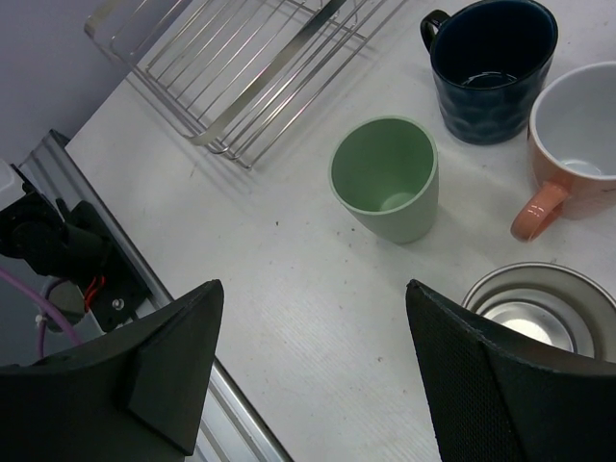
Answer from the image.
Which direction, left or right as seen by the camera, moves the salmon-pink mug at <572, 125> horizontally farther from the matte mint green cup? right
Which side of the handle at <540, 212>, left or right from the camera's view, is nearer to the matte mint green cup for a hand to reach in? left
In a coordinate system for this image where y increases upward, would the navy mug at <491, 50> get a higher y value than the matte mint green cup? yes
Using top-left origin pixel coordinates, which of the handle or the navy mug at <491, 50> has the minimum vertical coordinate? the navy mug
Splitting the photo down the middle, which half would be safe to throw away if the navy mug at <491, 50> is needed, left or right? left
